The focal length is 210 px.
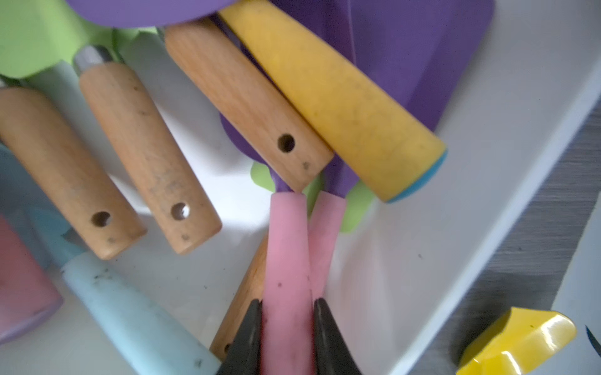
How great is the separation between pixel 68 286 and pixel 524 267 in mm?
308

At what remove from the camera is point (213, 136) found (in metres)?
0.12

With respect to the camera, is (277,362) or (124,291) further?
(124,291)

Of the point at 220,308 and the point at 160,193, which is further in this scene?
the point at 220,308

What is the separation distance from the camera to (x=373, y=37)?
0.09 m

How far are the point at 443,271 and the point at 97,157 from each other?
0.18 meters

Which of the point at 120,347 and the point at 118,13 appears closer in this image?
the point at 118,13

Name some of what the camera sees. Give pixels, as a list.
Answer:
- pink-handled shovel [286, 260]

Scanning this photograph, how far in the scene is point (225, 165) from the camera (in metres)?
0.12

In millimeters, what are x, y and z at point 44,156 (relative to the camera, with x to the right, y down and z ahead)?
(-107, -13, 92)

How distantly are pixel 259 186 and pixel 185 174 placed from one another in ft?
0.16

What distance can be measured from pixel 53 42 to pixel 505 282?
308 mm

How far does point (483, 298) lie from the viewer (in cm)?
17.2

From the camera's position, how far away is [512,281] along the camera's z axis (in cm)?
17.0

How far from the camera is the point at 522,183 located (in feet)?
0.22

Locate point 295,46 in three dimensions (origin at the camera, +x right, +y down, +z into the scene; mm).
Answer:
(2, -45, 71)

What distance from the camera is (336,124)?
0.07 m

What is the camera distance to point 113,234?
96mm
